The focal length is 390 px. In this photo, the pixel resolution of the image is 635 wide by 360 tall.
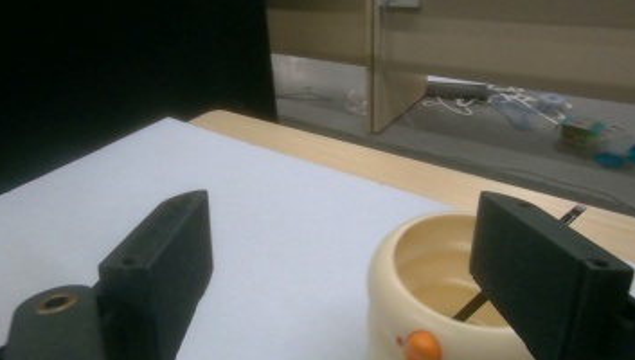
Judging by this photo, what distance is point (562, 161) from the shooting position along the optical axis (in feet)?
5.045

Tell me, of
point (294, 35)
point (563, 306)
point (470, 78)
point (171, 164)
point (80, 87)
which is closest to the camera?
point (563, 306)

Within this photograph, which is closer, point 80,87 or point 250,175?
point 250,175

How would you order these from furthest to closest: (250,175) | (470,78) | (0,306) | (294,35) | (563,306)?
(294,35), (470,78), (250,175), (0,306), (563,306)

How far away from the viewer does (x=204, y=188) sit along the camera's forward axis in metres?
0.450

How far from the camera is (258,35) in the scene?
4.270ft

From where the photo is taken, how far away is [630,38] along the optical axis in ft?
3.892

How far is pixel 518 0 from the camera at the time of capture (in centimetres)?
126.1

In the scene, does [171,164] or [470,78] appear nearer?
[171,164]

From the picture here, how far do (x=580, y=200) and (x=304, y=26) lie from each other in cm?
124.8

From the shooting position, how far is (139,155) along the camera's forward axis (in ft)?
1.701

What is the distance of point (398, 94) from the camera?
1.795 meters

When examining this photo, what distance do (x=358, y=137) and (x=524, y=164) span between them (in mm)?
678

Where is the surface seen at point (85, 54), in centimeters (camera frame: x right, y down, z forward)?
(-66.7, -35.9, 110.3)

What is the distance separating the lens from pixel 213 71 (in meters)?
1.443

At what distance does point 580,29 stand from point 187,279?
150.4cm

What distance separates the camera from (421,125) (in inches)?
72.61

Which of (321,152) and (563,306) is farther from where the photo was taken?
(321,152)

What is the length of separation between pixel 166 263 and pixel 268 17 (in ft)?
6.094

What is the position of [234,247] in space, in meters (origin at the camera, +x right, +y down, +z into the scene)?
(-0.078, 0.063, 0.364)

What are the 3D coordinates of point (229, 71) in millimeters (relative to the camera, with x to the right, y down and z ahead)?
(-324, -398, 1430)

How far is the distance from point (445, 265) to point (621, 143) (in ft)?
5.897

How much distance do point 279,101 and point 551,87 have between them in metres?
1.321
